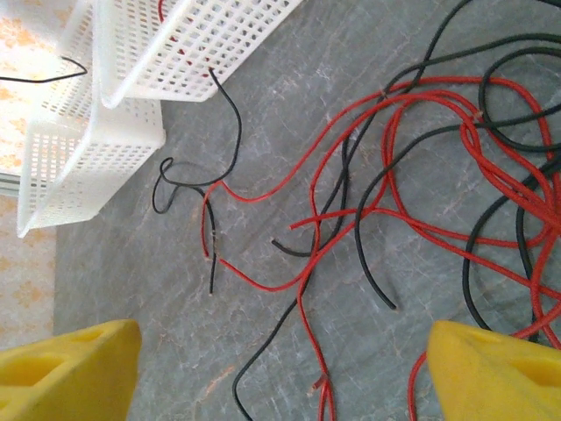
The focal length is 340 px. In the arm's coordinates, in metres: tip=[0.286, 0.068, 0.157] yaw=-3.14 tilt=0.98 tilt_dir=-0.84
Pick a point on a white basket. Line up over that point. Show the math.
White basket: pixel (84, 146)
Going straight down, the gripper lands at: (461, 308)
Error right in the picture ~ -0.333 m
Error up in the picture ~ 0.161 m
Picture right, in the arm's axes = (cos(yaw), sin(yaw)) = (cos(-3.14), sin(-3.14)) = (-1.000, -0.002)
Picture up, in the arm's axes = (-sin(yaw), cos(yaw)) = (0.002, -1.000)
Move = error right * picture right + error up * picture up = -0.333 * (-1.000, -0.002) + 0.161 * (0.002, -1.000) = (0.333, -0.160) m
Goal = tip + move = (0.286, 0.068) + (0.333, -0.160) = (0.619, -0.092) m
Distance to move = sqrt(0.333**2 + (-0.160)**2) = 0.369 m
Lined up already (within 0.02 m)? 0.369 >= 0.02, so no
